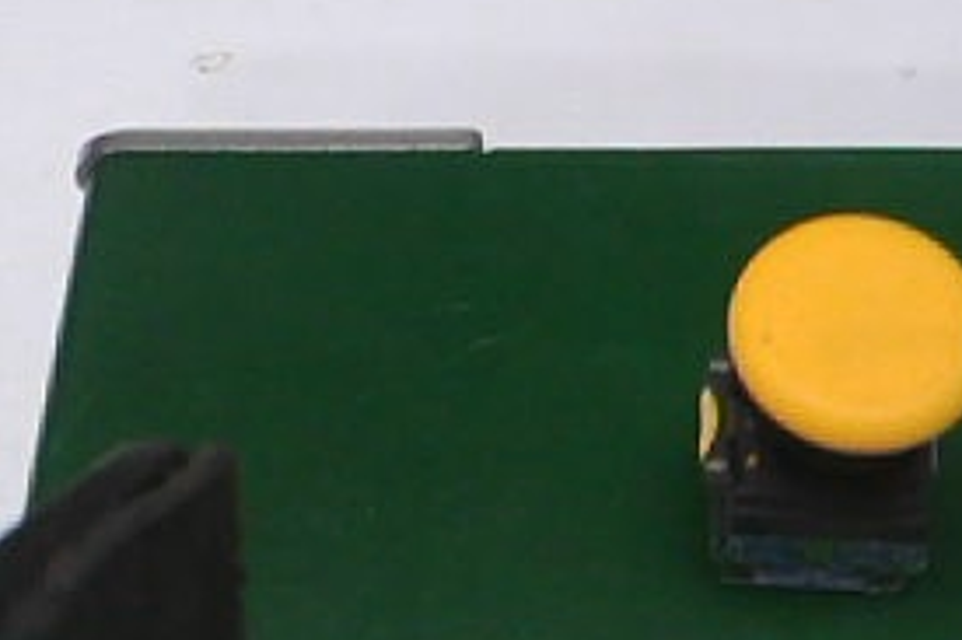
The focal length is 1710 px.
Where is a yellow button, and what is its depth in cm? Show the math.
Location: (855, 316)
Edge pixels: (768, 242), (951, 425)
Size in pixels = √((951 - 768)² + (425 - 242)²) = 259 px
Physical size ≈ 4.0 cm
Distance = focal length · physical size / size in pixels = 1710 · 4.0 / 259 = 26.4 cm
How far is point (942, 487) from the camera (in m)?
0.311
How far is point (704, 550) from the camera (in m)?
0.301
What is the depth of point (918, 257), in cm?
26.5
